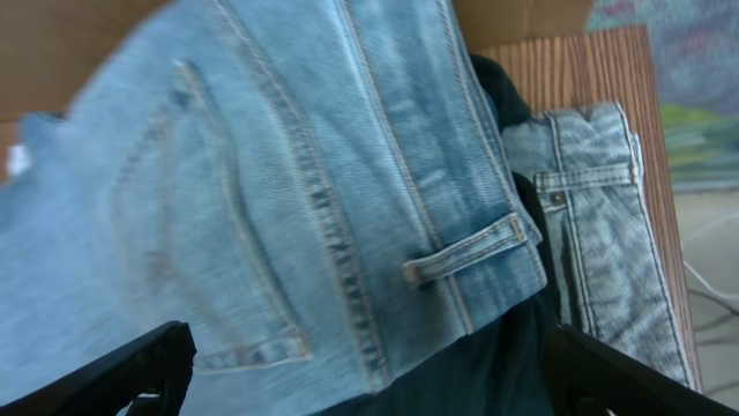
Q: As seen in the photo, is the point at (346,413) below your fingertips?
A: yes
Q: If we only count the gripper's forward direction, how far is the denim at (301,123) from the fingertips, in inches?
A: 4
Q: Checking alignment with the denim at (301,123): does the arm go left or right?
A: left
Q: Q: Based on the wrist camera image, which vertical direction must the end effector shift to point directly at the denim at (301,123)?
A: up
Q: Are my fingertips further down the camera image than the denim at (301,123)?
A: yes
